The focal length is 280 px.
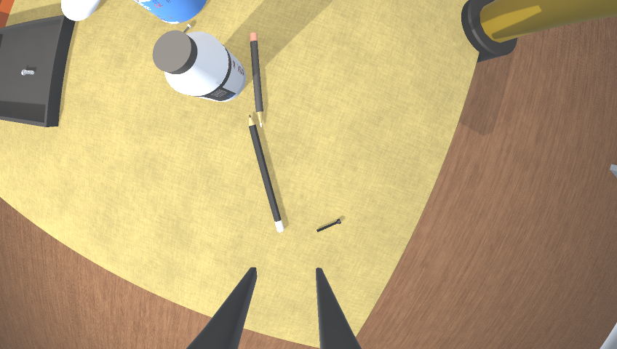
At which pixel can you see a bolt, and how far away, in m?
(329, 225), 0.338 m

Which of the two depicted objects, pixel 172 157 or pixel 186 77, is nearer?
pixel 186 77

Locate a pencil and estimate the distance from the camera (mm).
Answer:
(265, 174), 319 mm

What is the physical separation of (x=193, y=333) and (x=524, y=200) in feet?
6.182

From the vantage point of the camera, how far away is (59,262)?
115.8cm

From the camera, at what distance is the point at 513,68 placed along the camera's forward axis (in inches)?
41.66

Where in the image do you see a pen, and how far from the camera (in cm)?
(256, 75), 29.8 cm

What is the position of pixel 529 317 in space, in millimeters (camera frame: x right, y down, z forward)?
(1522, 985, 1361)

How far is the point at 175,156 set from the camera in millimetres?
319

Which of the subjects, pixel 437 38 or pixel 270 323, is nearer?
pixel 437 38

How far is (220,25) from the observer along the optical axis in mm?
292

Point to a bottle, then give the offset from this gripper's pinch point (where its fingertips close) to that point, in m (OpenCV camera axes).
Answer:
[199, 65], offset (-0.069, -0.128, 0.056)

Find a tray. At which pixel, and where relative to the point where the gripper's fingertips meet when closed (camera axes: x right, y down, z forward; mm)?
(36,59), offset (-420, -231, 144)

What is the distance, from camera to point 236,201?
13.07 inches

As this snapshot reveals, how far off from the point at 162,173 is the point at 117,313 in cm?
150.2

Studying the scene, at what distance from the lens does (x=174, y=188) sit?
0.326 metres

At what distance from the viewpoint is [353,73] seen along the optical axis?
30.9cm

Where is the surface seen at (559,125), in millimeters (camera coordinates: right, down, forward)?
(1390, -272, 1119)

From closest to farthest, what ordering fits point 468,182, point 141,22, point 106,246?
point 141,22
point 106,246
point 468,182

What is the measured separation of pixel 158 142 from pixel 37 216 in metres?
0.302

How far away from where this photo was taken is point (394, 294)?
4.074 ft

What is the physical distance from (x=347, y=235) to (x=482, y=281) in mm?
1375
